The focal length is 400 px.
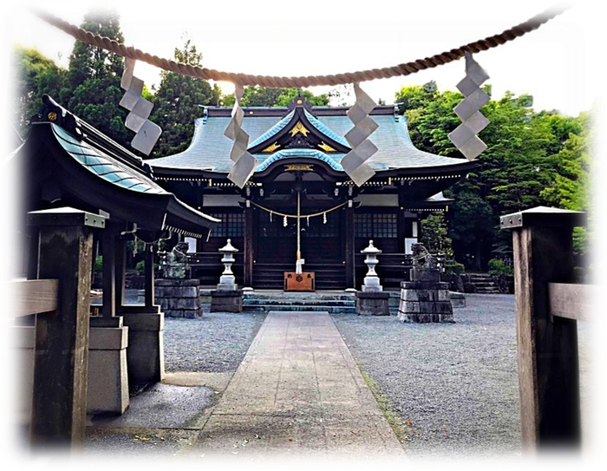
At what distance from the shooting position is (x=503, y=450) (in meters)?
2.94

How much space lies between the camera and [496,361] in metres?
5.94

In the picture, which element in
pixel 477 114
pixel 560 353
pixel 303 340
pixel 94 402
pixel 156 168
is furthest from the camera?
pixel 156 168

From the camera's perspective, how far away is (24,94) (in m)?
12.1

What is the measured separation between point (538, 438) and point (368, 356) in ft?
15.6

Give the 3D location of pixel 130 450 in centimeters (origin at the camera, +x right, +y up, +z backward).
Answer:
(-123, -153, -284)

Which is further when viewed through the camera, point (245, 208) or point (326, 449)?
point (245, 208)

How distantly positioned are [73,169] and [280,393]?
9.55ft

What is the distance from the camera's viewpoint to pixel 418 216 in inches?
602

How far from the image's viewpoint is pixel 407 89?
33.9 meters

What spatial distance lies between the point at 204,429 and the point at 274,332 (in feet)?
15.9

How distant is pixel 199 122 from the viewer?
61.3ft

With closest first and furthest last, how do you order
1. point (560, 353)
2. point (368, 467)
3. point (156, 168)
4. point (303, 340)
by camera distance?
1. point (560, 353)
2. point (368, 467)
3. point (303, 340)
4. point (156, 168)

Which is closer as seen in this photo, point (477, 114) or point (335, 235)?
point (477, 114)

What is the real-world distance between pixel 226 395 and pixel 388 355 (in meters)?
3.06

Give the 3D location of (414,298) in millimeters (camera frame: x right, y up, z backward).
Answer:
(2650, -1517, -9594)

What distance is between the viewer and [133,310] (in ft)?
15.1

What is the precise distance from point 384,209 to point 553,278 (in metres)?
12.8

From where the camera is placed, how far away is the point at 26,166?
305 centimetres

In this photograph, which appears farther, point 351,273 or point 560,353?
point 351,273

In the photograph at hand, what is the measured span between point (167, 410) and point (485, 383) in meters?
3.60

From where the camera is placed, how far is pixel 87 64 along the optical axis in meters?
22.0

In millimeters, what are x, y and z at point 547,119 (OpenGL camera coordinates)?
(9911, 4718, -16250)
